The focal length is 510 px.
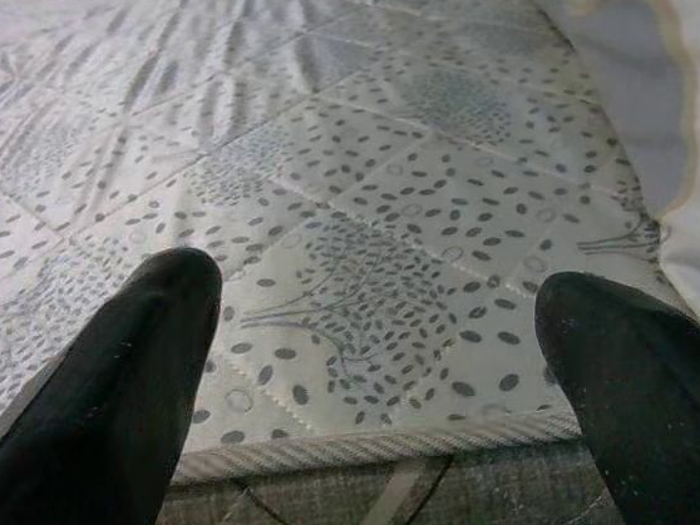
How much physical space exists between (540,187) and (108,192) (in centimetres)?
25.2

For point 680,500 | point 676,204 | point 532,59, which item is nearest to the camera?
point 680,500

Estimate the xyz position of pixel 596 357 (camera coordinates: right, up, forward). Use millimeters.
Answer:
(40, -16, 84)

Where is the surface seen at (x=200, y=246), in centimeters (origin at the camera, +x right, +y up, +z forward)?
(-7.7, 0.8, 26.4)

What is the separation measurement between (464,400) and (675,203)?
0.427 ft

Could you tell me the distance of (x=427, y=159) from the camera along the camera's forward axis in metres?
0.300

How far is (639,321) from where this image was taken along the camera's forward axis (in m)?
0.074

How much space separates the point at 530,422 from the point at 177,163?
0.843 ft

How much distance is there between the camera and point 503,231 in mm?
250

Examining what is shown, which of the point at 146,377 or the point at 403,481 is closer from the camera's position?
the point at 146,377

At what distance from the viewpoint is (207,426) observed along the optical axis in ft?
0.624

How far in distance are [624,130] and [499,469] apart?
0.641ft

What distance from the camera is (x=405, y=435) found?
180 millimetres

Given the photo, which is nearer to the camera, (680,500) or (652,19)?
(680,500)

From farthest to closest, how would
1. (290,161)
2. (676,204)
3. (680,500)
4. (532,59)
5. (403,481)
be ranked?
(532,59)
(290,161)
(676,204)
(403,481)
(680,500)

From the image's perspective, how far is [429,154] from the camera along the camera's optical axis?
1.000 ft

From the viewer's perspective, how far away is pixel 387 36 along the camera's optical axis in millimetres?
447

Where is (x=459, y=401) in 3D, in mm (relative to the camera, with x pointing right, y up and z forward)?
(40, -51, 188)

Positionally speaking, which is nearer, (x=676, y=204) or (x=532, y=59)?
(x=676, y=204)

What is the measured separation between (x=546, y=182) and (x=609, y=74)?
3.11 inches

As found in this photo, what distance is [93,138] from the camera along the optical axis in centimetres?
36.5

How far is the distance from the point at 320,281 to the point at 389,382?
2.45 inches

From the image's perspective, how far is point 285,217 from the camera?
27.3 cm
